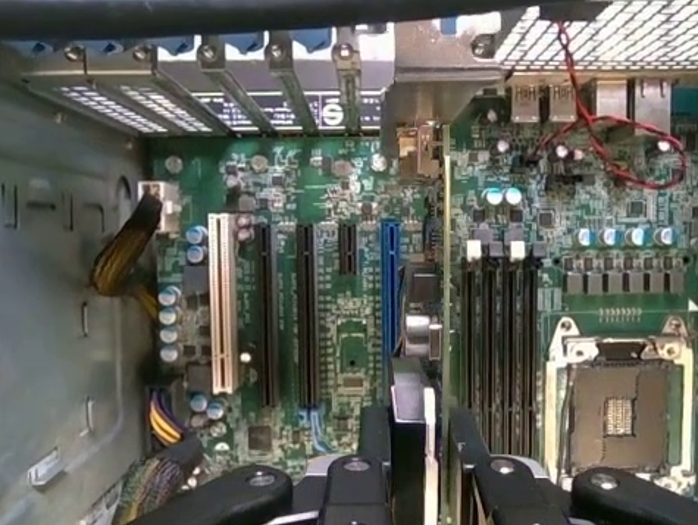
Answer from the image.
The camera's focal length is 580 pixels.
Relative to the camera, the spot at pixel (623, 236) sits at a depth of 28 cm.
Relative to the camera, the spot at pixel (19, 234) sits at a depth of 19 cm.
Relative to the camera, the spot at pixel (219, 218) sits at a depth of 28 cm.
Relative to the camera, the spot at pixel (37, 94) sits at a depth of 20 cm.
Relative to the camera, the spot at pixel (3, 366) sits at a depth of 18 cm.
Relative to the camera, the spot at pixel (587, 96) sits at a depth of 27 cm.
